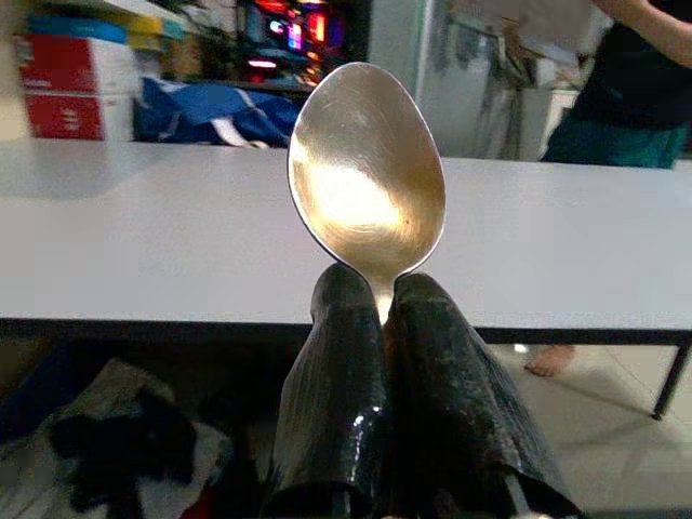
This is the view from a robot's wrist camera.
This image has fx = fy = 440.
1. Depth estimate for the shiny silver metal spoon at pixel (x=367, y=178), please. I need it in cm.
I'd say 12.0 cm.
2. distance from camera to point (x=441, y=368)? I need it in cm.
I'd say 6.2 cm.
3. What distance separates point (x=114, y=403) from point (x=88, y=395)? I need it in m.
About 0.057 m.
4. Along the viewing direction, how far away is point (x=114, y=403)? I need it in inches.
Around 31.0 in.
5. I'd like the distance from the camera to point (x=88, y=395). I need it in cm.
Approximately 80.1 cm.
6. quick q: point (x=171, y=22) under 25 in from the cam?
No
